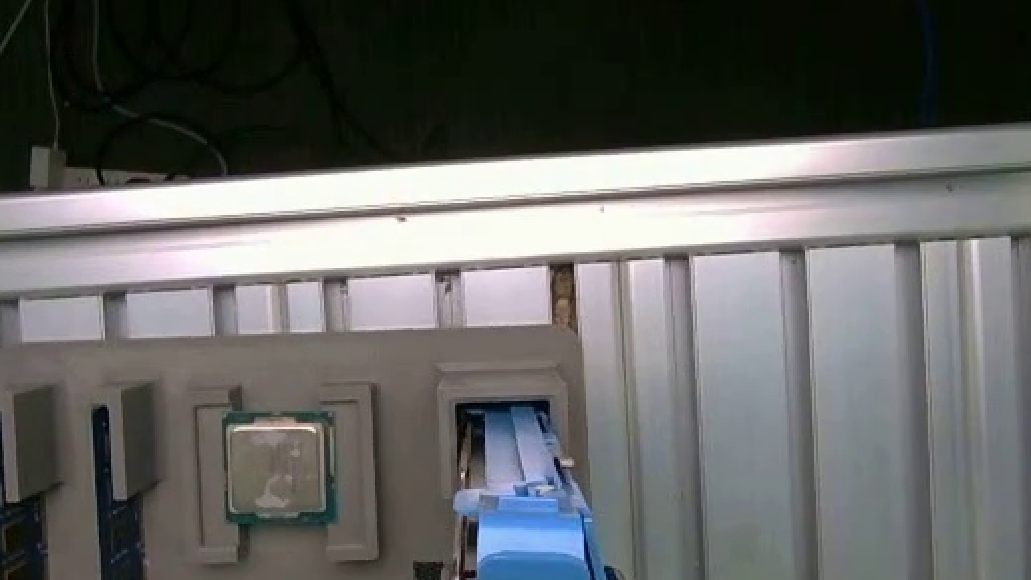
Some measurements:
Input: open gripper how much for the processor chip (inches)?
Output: 1.4
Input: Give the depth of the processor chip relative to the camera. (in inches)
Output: 10.2
